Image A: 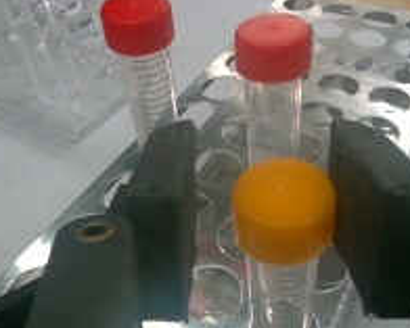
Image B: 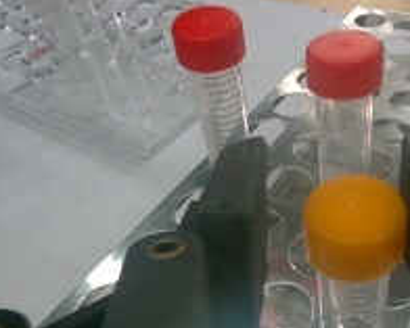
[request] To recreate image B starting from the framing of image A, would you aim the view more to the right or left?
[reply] left
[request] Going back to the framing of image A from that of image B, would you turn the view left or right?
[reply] right
